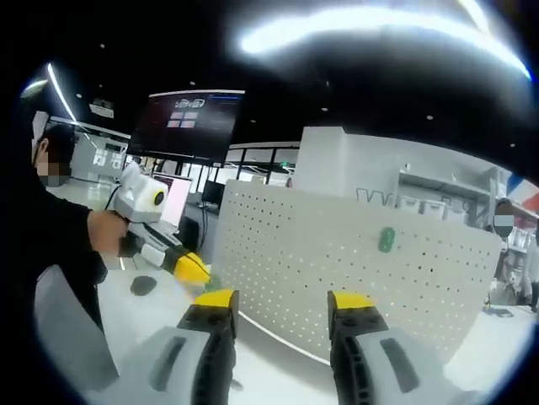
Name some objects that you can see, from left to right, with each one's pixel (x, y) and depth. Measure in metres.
1. laptop: [178, 187], 0.724 m
2. large black tv screen: [197, 124], 0.630 m
3. black computer monitor: [213, 192], 2.688 m
4. white pegboard: [283, 249], 0.381 m
5. green plastic hook: [387, 234], 0.265 m
6. white storage bin: [404, 202], 1.673 m

